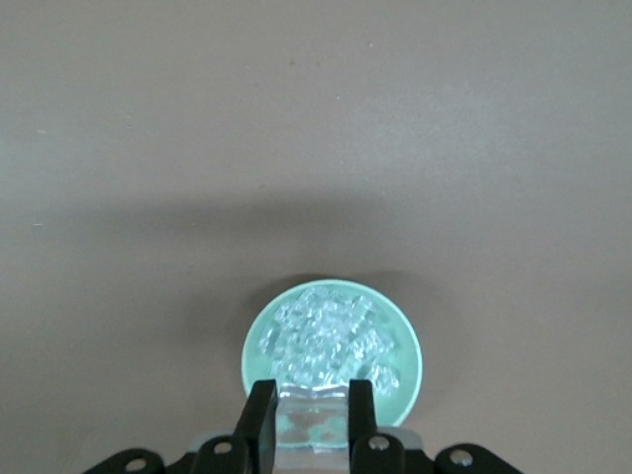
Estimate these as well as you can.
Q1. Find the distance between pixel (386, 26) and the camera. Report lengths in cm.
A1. 37.2

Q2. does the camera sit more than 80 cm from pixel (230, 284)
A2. No.

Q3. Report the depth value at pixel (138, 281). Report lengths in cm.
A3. 41.7

